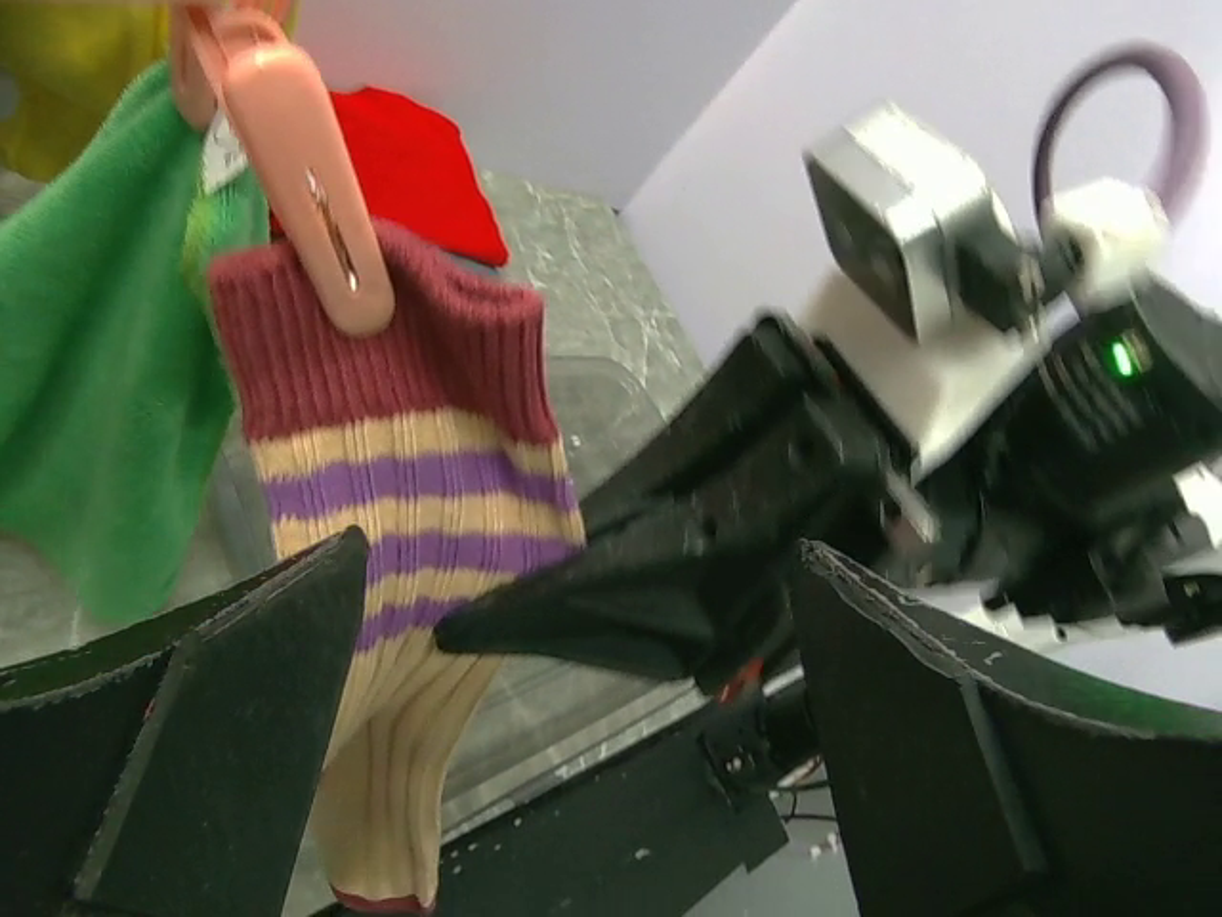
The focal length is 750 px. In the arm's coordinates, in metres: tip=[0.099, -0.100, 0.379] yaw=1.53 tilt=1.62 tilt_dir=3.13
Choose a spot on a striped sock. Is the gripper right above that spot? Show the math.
Striped sock: pixel (411, 478)
Going straight down, the gripper lands at: (143, 900)
Offset right in the image ~ -0.026 m, ignoring height (the point only appears right of the landing spot because of the viewpoint)
Offset up in the image ~ 0.028 m
Image right, in the arm's axes = (cos(yaw), sin(yaw)) = (cos(1.53), sin(1.53)) = (0.041, 0.999)
Image up, in the arm's axes = (-sin(yaw), cos(yaw)) = (-0.999, 0.041)
Move = offset right * image right + offset up * image up = -0.026 * (0.041, 0.999) + 0.028 * (-0.999, 0.041) = (-0.029, -0.025) m
New position = tip + move = (0.099, -0.100) + (-0.029, -0.025) = (0.070, -0.125) m
Distance to move = sqrt((-0.029)**2 + (-0.025)**2) = 0.038 m
Lined up (within 0.02 m)? 0.038 >= 0.02, so no
